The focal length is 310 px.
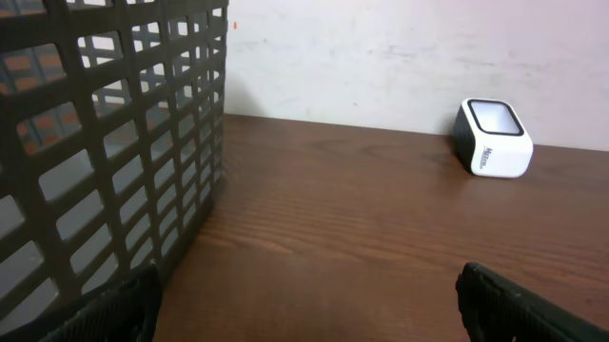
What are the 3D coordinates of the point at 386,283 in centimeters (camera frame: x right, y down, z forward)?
(7.7, 10.7, 29.5)

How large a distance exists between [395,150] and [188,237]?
0.365 m

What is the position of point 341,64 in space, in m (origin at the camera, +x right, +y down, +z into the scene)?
(0.062, -0.196, 0.561)

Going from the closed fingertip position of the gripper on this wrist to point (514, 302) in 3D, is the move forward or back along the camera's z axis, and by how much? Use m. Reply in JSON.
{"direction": "back", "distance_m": 0.027}

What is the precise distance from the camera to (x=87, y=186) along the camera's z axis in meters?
0.154

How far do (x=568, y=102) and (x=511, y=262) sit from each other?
41.0cm

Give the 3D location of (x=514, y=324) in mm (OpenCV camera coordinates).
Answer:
(45, 33, 66)

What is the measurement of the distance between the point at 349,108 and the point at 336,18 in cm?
16.4

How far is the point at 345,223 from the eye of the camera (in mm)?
363

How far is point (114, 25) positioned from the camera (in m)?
0.149

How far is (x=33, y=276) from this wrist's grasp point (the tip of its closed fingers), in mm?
125

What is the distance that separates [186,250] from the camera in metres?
0.312

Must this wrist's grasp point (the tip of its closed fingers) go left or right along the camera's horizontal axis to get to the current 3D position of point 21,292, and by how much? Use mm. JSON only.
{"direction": "left", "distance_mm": 119}

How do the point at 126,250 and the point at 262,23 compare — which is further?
the point at 262,23

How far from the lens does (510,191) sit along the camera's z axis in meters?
0.450

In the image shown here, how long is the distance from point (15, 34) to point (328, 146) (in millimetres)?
442

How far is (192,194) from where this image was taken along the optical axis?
305 mm

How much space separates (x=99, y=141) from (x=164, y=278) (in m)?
0.158

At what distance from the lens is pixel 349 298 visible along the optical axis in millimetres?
278

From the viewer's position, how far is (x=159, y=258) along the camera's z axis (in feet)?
0.836

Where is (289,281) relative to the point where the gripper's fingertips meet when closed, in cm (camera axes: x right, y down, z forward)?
(-1.5, 6.9, 19.4)

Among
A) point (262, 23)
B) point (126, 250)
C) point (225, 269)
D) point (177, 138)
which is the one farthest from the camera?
point (262, 23)

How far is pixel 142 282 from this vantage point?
0.286ft

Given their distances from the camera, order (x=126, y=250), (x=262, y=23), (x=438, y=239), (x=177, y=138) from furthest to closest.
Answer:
(x=262, y=23), (x=438, y=239), (x=177, y=138), (x=126, y=250)

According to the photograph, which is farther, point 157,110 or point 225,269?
point 225,269

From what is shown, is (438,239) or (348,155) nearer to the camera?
(438,239)

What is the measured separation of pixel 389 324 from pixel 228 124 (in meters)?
0.436
